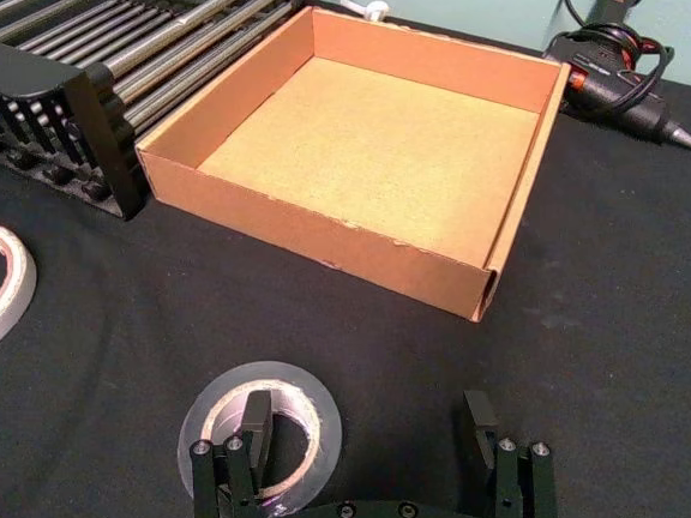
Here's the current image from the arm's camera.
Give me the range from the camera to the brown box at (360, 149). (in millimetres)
312mm.
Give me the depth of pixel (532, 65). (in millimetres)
About 321mm.
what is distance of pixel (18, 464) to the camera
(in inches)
It's roughly 7.4in from the lens.
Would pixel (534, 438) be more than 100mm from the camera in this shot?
Yes
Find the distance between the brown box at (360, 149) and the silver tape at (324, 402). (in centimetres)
It's about 17.8cm.
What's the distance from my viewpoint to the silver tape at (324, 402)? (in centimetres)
19.3cm, roughly.
